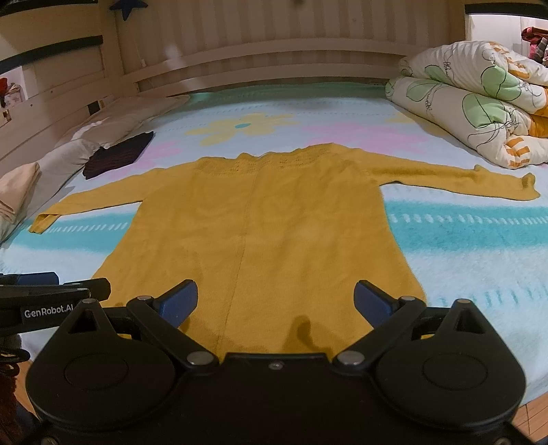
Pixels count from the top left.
Query: What's the camera depth reading for point (289, 165)? In centimeters, please. Tell me briefly.
Result: 43.7 cm, roughly.
Query: Estimate the camera's range to point (436, 51). In centimeters, please. Tell me briefly.
Result: Its depth is about 50.8 cm.
Query: So which is further, point (133, 50) or point (337, 101)? Tell me briefly.
Result: Point (133, 50) is further.
Query: Which is nearer to us in this shot, point (138, 90) or point (488, 145)? Tell me briefly.
Result: Point (488, 145), I think.
Query: Say whether point (310, 277) is located less than 19 cm from the camera that shot this. Return a boolean.
Result: false
